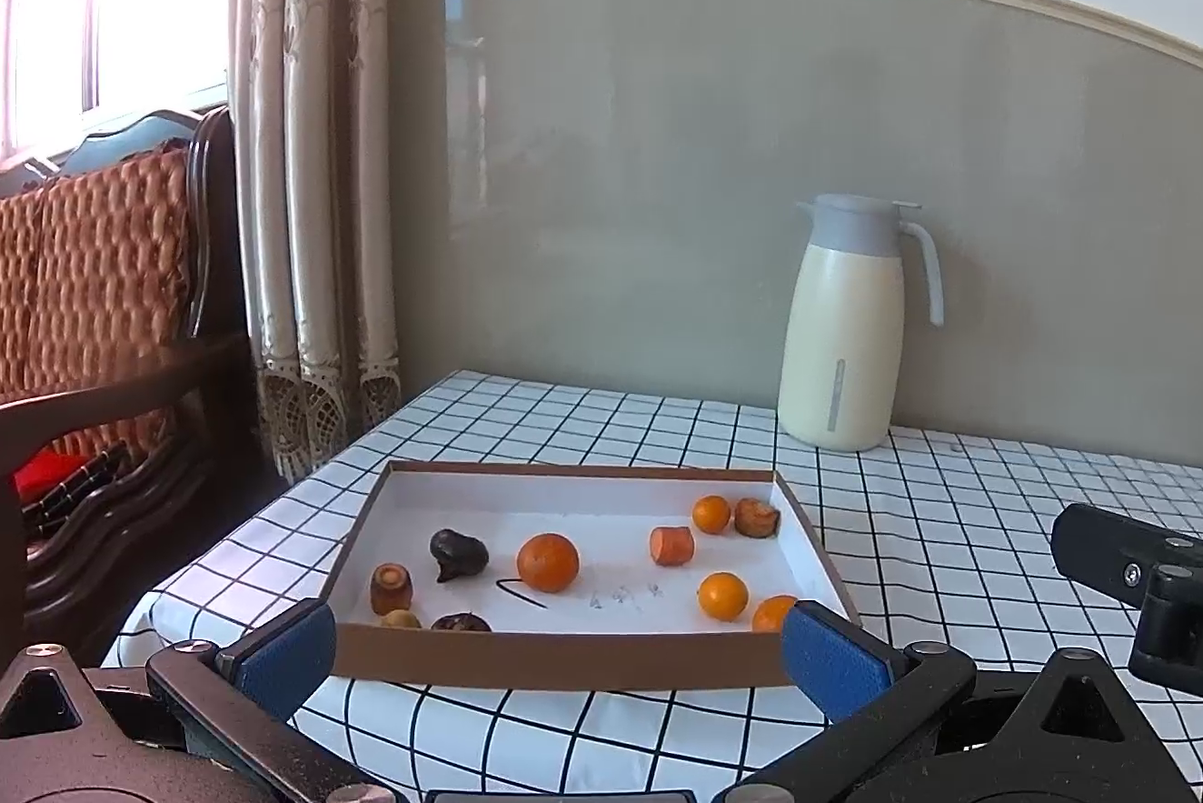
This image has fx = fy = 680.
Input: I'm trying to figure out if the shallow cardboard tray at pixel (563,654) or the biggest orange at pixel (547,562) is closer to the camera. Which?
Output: shallow cardboard tray
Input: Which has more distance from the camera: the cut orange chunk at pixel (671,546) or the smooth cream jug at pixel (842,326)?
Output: smooth cream jug
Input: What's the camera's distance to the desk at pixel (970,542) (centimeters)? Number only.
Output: 52.7
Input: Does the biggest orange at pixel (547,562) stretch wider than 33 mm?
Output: yes
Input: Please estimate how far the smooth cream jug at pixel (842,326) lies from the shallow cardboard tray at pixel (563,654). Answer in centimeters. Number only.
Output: 46.6
